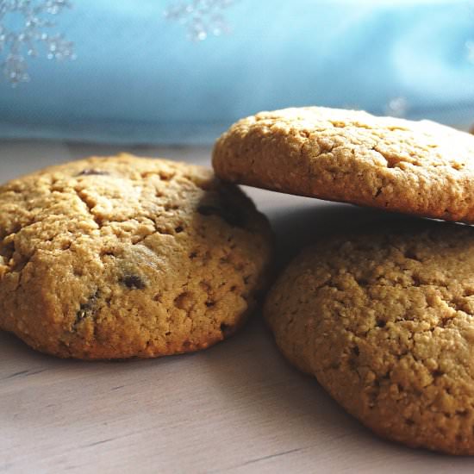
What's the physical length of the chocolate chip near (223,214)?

About 1.2 cm.

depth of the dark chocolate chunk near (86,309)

Estimated at 21.9 cm.

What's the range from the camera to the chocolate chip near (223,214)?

That's 24.6 cm.

